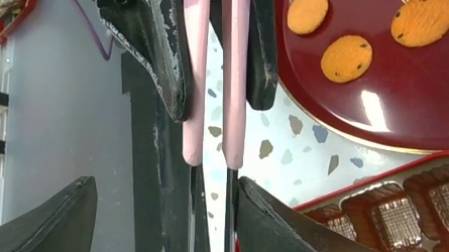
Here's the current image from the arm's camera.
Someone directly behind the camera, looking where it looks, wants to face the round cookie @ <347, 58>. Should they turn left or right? Right.
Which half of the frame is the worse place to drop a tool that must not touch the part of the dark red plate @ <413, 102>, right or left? Right.
